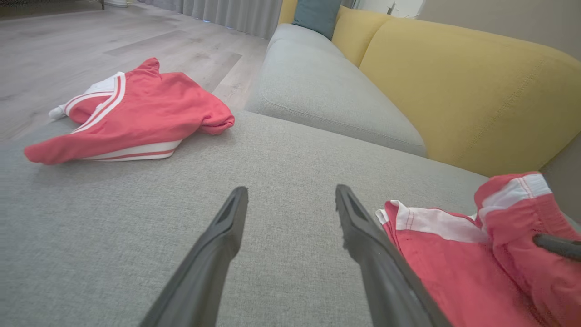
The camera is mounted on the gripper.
farther object (the spot at pixel [491, 288] | the spot at pixel [184, 11]): the spot at pixel [184, 11]
viewer distance to the spot at pixel [517, 195]: 19.9 centimetres
the spot at pixel [161, 101] z-depth: 28.0 centimetres
the spot at pixel [508, 302] camera range: 19.9 centimetres
